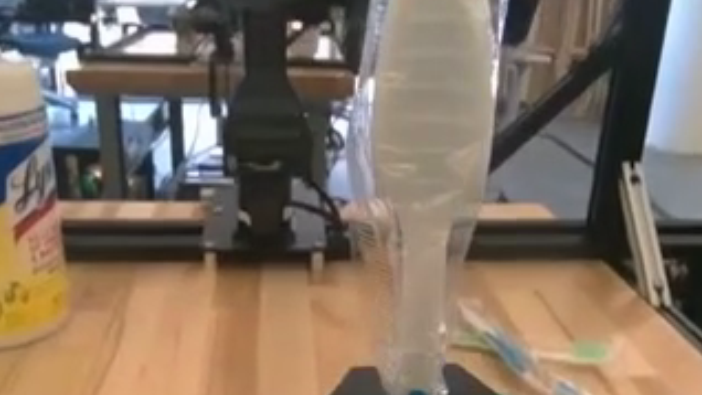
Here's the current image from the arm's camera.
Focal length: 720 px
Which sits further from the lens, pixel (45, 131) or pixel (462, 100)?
pixel (45, 131)
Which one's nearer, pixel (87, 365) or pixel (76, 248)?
pixel (87, 365)
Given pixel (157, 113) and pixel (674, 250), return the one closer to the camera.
pixel (674, 250)
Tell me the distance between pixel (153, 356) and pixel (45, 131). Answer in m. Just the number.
0.189
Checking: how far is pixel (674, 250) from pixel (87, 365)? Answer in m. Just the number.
0.603
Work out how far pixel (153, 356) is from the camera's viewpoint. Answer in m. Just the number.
0.545
